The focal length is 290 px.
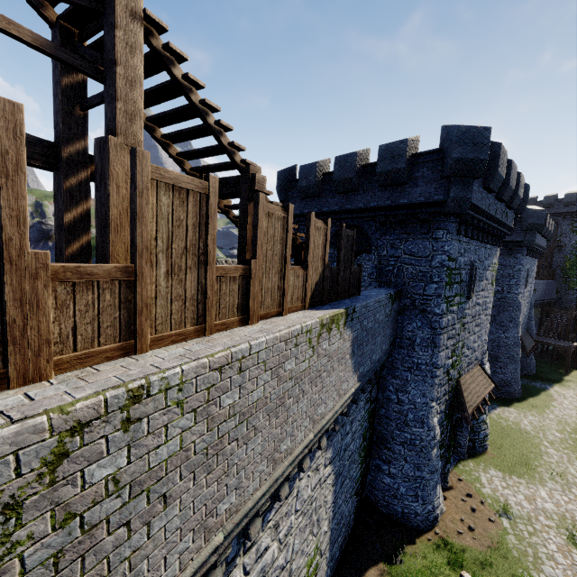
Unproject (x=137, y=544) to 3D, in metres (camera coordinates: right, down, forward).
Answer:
(-1.45, 2.45, 2.77)

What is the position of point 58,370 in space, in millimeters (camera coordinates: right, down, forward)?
(-2085, 739, 2611)

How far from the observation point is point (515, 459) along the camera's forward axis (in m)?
18.0

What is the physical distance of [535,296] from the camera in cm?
3812

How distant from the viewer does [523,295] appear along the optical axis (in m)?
28.2

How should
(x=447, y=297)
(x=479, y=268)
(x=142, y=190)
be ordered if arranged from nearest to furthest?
(x=142, y=190), (x=447, y=297), (x=479, y=268)

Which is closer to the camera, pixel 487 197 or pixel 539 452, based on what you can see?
pixel 487 197

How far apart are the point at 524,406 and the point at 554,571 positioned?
17080 mm

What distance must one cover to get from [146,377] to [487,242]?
1847 centimetres

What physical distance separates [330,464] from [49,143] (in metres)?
10.2

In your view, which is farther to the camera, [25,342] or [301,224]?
[301,224]

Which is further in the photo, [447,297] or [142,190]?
[447,297]

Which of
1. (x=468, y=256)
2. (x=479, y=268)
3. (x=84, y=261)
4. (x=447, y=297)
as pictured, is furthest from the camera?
(x=479, y=268)

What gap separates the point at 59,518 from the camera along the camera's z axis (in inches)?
85.5

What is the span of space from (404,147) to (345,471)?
13.2 metres

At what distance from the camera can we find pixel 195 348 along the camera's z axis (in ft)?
11.7

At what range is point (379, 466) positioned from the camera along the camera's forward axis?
44.7 ft

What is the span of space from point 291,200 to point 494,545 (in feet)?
63.8

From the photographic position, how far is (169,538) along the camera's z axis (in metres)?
3.10

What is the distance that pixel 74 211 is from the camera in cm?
442

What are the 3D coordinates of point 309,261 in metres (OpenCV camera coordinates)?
(0.48, -0.60, 6.53)

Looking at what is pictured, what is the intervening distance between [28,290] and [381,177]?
1368cm

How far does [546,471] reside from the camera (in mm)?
17125
